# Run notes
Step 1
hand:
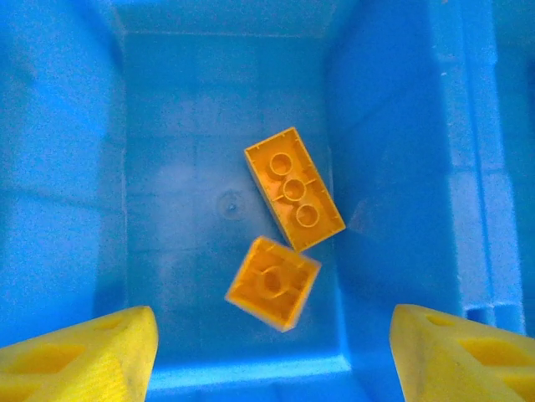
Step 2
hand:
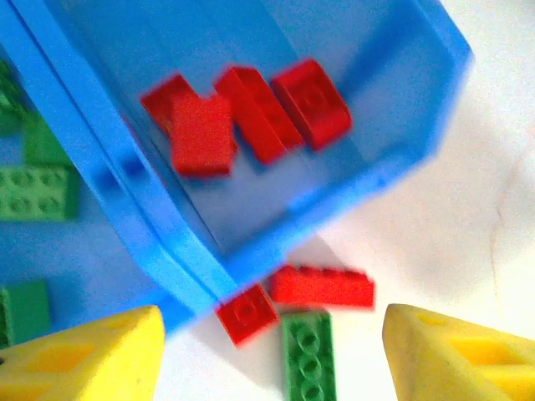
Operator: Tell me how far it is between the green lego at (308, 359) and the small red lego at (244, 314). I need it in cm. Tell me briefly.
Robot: I get 4.9 cm.
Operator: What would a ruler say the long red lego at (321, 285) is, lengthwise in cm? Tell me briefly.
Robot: My estimate is 6.7 cm.
